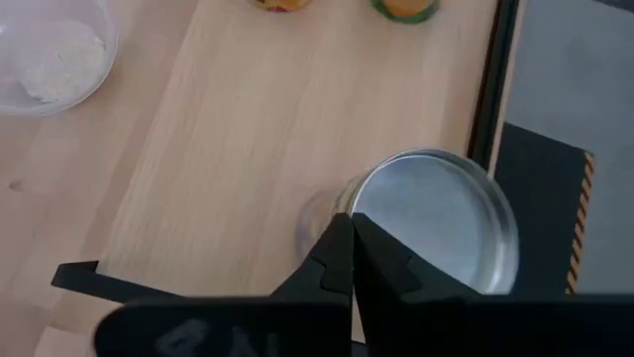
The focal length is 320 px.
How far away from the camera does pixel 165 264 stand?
198mm

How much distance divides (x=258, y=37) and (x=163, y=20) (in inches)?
8.90

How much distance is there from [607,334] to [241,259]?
190mm

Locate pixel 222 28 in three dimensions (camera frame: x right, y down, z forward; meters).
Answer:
(-0.069, -0.110, 0.235)

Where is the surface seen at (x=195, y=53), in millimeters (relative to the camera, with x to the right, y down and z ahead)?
(-86, -90, 229)

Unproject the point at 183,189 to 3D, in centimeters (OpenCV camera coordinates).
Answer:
(-8.6, 0.8, 20.9)

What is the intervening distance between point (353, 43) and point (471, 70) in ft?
0.550

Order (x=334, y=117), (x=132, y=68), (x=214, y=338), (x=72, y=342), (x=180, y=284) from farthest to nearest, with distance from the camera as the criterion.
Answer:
(x=132, y=68) → (x=72, y=342) → (x=334, y=117) → (x=180, y=284) → (x=214, y=338)

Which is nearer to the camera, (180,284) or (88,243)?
(180,284)

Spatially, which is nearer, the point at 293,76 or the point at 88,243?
the point at 293,76

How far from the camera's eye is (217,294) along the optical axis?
0.198 metres

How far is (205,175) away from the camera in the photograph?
21.2 centimetres

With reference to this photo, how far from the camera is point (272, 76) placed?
9.07 inches

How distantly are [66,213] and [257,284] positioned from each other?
0.868 ft

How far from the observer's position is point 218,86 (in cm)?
22.6

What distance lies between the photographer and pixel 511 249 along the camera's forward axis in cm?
12.3

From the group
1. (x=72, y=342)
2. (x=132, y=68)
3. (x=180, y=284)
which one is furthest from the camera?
(x=132, y=68)

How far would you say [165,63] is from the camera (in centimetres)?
37.8

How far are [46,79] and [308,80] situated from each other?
31.7cm

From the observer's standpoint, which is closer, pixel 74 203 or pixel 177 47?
pixel 74 203

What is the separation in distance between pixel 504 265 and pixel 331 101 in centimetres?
15.3

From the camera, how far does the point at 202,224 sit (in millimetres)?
205

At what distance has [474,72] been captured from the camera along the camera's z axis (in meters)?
0.338
